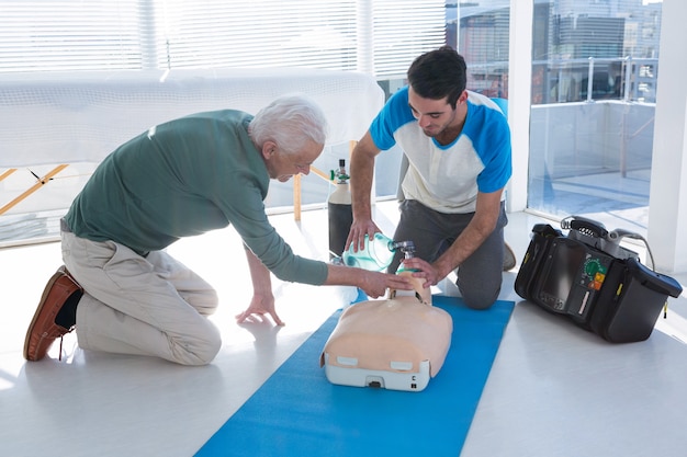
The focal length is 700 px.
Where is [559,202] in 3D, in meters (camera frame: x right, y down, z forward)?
(1.24, -0.15, 4.04)

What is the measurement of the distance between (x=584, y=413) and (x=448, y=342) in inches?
17.4

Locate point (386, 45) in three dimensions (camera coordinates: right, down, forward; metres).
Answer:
(0.28, -1.17, 4.48)

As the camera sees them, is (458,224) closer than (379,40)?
Yes

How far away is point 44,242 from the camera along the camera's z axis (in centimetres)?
371

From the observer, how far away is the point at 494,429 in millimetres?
1756

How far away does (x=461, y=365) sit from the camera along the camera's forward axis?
6.91 feet

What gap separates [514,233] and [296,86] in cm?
135

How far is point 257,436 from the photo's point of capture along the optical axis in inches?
67.8

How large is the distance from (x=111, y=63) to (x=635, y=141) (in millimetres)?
2942

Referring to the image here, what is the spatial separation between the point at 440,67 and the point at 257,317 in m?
1.13

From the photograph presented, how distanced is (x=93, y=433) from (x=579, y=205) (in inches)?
117

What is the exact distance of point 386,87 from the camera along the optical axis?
456 centimetres

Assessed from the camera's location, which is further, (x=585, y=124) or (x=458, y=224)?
(x=585, y=124)

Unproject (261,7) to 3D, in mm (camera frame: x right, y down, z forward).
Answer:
(-501, -1358, 4309)

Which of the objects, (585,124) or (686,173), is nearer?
(686,173)

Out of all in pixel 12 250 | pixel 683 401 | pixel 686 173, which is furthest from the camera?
pixel 12 250

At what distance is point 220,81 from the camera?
128 inches

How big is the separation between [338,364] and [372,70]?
9.41 feet

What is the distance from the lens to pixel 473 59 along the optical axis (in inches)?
175

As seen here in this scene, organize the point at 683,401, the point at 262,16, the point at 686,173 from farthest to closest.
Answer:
the point at 262,16
the point at 686,173
the point at 683,401

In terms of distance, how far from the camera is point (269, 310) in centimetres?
250

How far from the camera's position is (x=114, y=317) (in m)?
2.19
